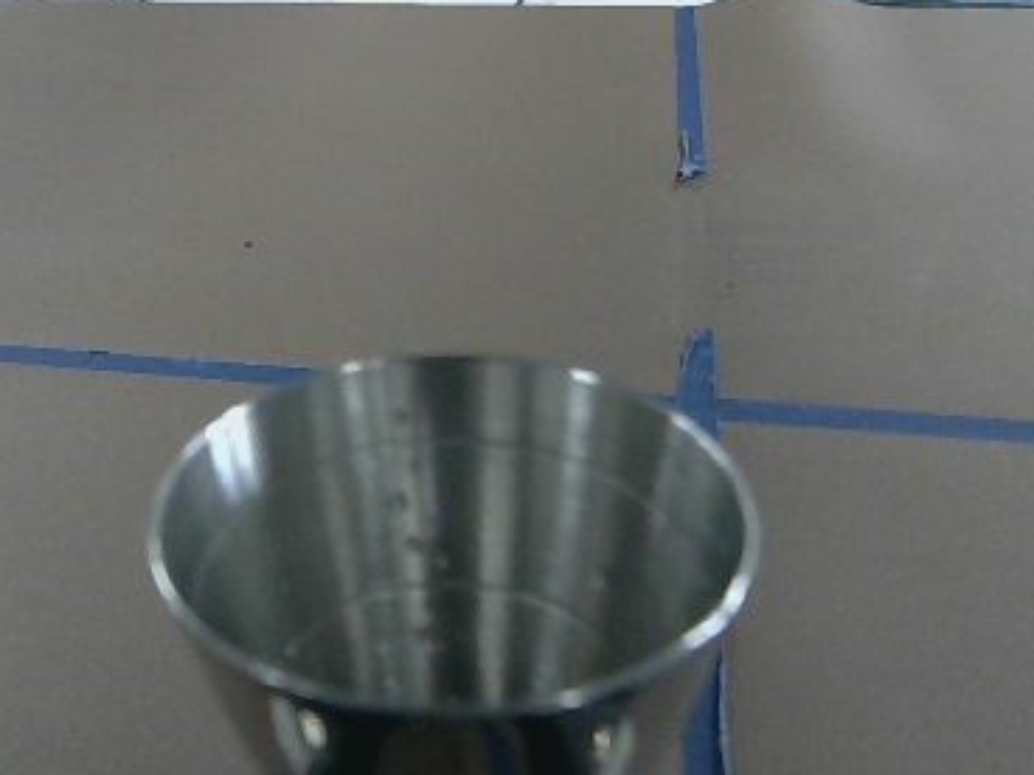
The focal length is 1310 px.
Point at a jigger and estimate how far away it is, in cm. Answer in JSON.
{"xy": [450, 579], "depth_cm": 12.8}
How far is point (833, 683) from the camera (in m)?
0.245
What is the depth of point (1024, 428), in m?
0.318
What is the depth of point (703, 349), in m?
0.360
